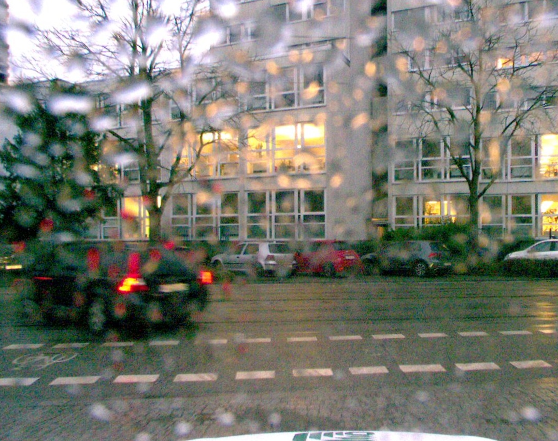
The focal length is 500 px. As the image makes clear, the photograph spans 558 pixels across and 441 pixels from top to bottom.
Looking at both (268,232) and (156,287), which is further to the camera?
(268,232)

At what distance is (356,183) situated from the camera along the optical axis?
3165cm

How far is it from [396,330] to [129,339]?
14.2 feet

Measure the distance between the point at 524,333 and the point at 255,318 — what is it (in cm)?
490

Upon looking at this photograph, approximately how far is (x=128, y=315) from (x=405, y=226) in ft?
89.5

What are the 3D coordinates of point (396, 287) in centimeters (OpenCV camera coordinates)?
(365, 205, 1503)

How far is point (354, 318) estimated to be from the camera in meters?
9.47

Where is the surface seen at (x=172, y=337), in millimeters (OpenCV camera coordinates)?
(-1700, 1906, 8420)

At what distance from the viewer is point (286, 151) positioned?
2904cm

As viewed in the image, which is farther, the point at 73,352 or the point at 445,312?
the point at 445,312

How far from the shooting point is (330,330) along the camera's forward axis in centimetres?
850

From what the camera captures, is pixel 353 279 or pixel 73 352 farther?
pixel 353 279

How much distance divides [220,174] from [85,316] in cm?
2279

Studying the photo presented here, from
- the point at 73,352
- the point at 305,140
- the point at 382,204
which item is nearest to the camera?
the point at 73,352

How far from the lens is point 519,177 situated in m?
31.3

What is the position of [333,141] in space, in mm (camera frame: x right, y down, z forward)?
(3221, -4352, 28032)

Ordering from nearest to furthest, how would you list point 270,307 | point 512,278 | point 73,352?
1. point 73,352
2. point 270,307
3. point 512,278

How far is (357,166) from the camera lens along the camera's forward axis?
105 ft

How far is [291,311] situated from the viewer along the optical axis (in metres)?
10.5

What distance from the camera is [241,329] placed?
882 centimetres

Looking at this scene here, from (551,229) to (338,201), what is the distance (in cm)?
1392

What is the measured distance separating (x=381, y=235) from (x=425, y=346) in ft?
79.1

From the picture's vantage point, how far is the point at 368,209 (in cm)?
3379
